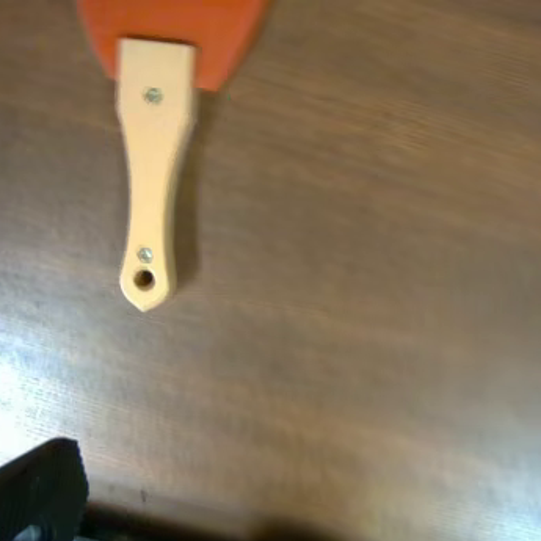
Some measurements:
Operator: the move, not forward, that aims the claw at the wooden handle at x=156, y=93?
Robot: left: 3.2 inches, then up: 1.9 inches
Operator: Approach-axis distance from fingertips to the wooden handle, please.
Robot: 7.2 inches
